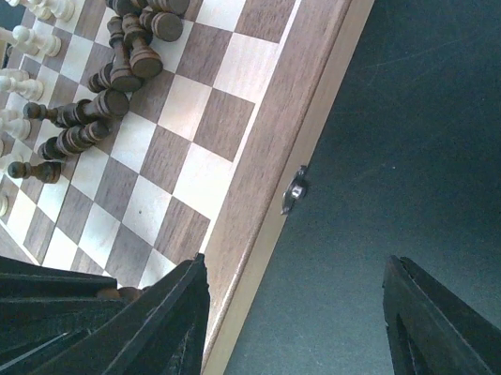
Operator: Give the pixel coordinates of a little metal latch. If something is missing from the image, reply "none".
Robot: (x=294, y=190)
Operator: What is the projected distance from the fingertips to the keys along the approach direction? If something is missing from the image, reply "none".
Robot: none
